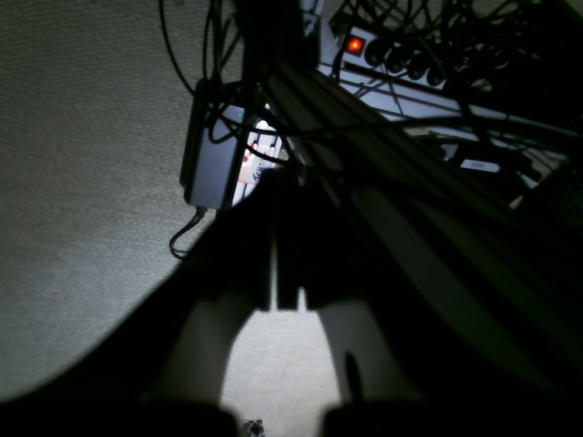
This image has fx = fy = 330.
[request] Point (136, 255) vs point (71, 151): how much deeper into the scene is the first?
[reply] 5.5 inches.
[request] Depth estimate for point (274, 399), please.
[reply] 43.2 inches.
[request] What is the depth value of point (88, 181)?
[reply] 24.2 inches.
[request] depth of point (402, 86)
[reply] 21.8 inches.
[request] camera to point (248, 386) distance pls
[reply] 40.8 inches.
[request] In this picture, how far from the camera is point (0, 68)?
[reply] 19.6 inches.
